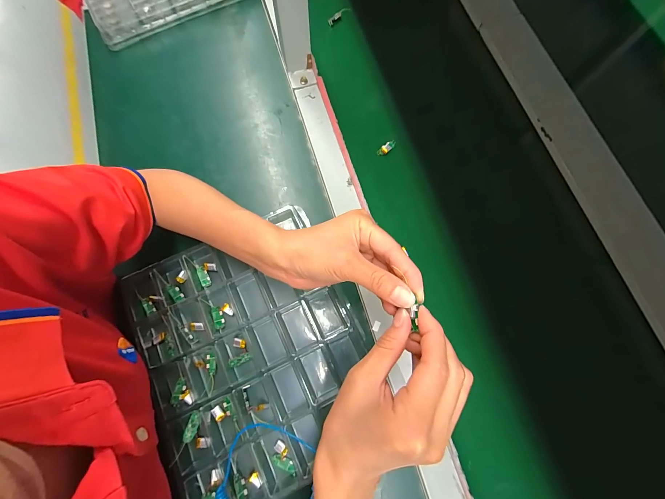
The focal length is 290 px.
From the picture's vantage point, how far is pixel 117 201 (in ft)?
0.89

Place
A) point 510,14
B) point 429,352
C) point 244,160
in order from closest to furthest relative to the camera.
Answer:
point 429,352, point 244,160, point 510,14

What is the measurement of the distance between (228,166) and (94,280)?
0.22 metres

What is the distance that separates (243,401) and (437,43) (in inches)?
30.91

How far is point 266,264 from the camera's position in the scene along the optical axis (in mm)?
251

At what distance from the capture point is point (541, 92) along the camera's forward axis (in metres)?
0.57

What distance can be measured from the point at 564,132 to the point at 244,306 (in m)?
0.68

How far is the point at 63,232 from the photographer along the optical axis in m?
0.24

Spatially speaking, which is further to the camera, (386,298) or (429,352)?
(386,298)

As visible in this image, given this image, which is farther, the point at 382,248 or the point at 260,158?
the point at 260,158

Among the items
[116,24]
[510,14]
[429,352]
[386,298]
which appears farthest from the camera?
[510,14]

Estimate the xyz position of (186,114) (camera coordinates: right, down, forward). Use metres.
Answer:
(-0.224, -0.208, 0.445)

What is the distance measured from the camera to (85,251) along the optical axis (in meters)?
0.26

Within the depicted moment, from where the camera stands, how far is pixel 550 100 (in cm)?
57.2

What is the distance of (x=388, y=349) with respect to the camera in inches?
8.01

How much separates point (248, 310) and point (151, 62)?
0.44 metres

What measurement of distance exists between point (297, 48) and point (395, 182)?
251 mm

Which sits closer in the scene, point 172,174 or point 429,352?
point 429,352

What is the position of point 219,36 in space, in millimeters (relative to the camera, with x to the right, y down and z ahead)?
(-194, -364, 497)

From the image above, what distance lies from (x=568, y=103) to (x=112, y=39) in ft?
2.66

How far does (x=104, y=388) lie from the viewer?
0.645ft

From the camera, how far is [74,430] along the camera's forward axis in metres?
0.18

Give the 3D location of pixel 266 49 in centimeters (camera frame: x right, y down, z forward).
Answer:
(-11.0, -33.1, 48.0)
